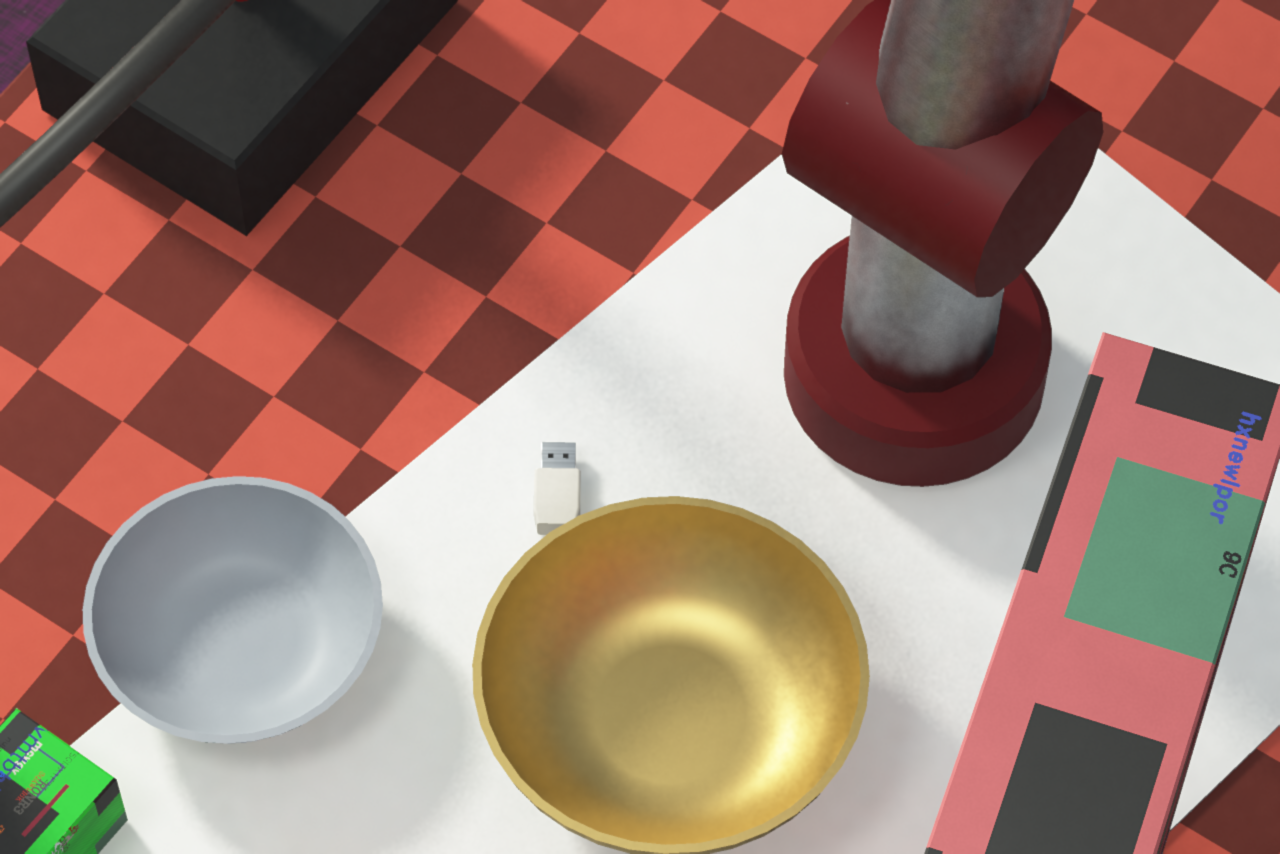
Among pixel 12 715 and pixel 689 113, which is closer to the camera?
pixel 12 715

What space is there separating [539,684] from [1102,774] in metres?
0.362

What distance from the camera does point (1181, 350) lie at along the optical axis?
1372mm

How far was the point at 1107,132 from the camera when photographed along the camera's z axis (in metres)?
1.420

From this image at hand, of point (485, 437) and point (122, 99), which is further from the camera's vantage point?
point (485, 437)

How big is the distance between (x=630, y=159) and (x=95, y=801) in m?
0.323

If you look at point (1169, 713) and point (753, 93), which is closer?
point (1169, 713)

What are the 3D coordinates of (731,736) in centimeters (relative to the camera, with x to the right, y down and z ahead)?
(3.0, 10.3, 129.3)

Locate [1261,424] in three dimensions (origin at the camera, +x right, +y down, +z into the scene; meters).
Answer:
(0.162, -0.001, 1.015)

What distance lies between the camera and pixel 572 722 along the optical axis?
4.249 feet

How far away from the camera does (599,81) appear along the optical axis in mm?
1431

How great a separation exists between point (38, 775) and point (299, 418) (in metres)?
0.174

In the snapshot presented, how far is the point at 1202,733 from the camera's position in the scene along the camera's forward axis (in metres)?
1.298

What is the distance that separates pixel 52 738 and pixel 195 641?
71 mm

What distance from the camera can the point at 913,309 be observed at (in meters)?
1.277

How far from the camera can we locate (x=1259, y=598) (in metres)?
1.323

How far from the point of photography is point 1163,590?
991 mm
